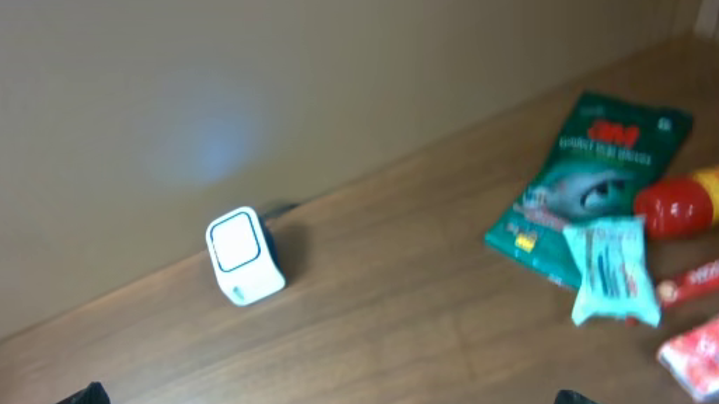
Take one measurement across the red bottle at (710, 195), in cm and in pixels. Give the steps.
Real size ≈ 5.7 cm
Opposite edges: (704, 171), (717, 222)
Size in pixels = √((717 - 704)² + (222 - 171)²) = 53 px
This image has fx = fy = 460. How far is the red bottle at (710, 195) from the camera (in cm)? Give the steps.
Distance = focal length × real size / size in pixels = 460 × 5.7 / 53 = 49.5 cm
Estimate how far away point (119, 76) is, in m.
0.56
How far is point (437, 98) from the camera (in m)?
0.68
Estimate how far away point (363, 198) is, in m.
0.74
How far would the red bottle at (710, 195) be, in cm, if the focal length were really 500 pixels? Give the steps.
Distance = focal length × real size / size in pixels = 500 × 5.7 / 53 = 53.8 cm
